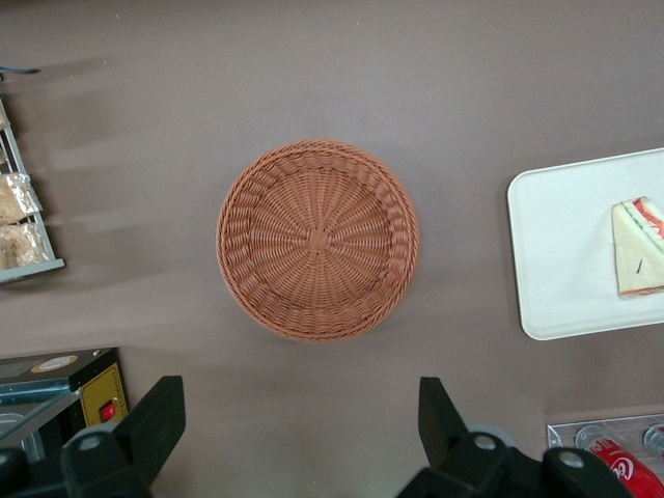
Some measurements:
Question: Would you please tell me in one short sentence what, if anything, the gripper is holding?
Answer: The gripper is not holding anything.

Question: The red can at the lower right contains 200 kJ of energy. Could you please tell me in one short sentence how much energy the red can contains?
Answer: The red can contains 200 kJ of energy.

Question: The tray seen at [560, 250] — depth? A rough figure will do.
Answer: The camera is 616 mm from the tray seen at [560, 250].

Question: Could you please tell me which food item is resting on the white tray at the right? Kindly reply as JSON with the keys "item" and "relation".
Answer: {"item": "sandwich", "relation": "on the white tray"}

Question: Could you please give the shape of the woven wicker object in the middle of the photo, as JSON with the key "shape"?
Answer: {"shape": "round"}

